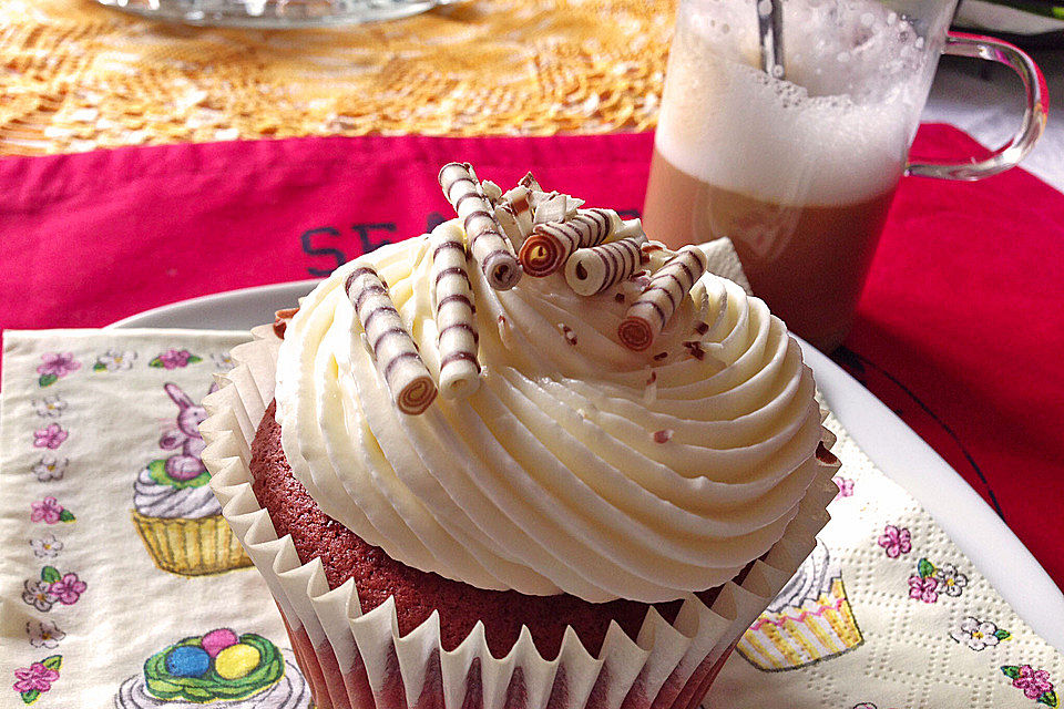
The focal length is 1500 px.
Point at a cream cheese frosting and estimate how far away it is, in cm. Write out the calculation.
Position in the image: (555, 435)
Edge pixels: (280, 409), (812, 458)
Size in the image = √((812 - 280)² + (458 - 409)²) = 534 px
Physical size ≈ 7.2 cm
Distance from the camera = focal length × physical size / size in the image = 1500 × 7.2 / 534 = 20.2 cm
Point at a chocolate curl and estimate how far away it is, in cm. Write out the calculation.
Position in the image: (453, 312)
Edge pixels: (447, 222), (462, 394)
Size in the image = √((462 - 447)² + (394 - 222)²) = 173 px
Physical size ≈ 2.3 cm
Distance from the camera = focal length × physical size / size in the image = 1500 × 2.3 / 173 = 19.9 cm
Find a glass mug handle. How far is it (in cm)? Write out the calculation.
Position in the image: (1029, 113)
Edge pixels: (978, 178), (1012, 45)
Size in the image = √((1012 - 978)² + (178 - 45)²) = 137 px
Physical size ≈ 2.7 cm
Distance from the camera = focal length × physical size / size in the image = 1500 × 2.7 / 137 = 29.6 cm
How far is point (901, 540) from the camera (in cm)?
24.7
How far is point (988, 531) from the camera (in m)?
0.244
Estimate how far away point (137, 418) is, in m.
0.259
